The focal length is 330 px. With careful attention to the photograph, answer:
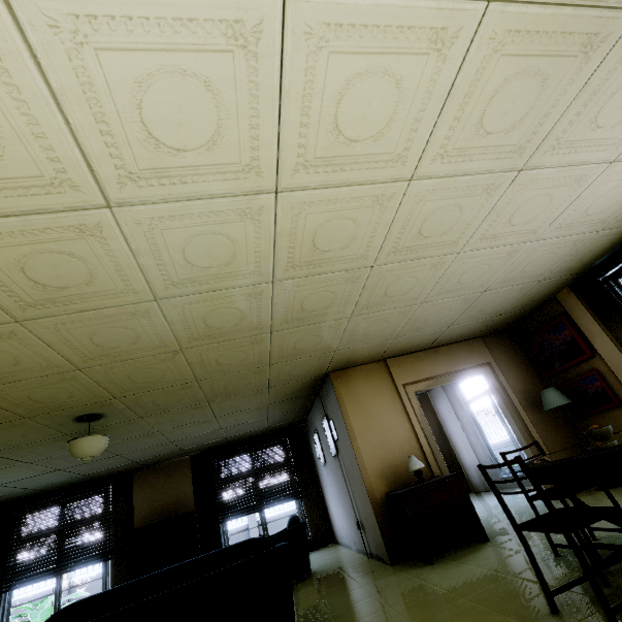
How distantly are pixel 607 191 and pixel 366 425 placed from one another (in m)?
4.17

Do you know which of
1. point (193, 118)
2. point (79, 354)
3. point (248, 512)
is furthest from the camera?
point (248, 512)

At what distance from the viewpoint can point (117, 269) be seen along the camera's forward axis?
2.36 meters

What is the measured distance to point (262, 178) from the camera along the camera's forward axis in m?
2.06

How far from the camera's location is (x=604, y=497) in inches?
172

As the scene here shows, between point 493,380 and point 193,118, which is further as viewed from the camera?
point 493,380

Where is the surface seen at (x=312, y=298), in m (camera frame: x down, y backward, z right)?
(-0.13, -3.46, 0.01)

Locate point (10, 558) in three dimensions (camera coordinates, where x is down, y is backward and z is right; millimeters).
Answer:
(5198, -6853, -6298)

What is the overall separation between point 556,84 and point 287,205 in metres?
1.84

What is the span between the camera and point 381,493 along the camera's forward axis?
4818 millimetres

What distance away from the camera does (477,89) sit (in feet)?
6.42

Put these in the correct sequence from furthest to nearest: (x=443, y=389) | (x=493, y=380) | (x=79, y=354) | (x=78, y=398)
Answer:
(x=443, y=389) → (x=493, y=380) → (x=78, y=398) → (x=79, y=354)

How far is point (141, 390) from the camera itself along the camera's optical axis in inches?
166

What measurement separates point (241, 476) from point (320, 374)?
432 cm

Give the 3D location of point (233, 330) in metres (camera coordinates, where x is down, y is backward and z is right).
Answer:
(0.21, -3.57, -0.84)

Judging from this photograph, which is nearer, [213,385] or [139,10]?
[139,10]

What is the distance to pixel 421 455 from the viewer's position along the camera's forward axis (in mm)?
5169

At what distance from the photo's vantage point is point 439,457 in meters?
5.18

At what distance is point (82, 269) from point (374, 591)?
4284 millimetres

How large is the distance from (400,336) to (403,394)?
1106 millimetres

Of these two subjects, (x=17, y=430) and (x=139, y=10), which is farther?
(x=17, y=430)

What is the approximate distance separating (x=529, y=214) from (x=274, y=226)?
8.37 ft

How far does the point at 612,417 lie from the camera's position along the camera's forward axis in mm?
5082
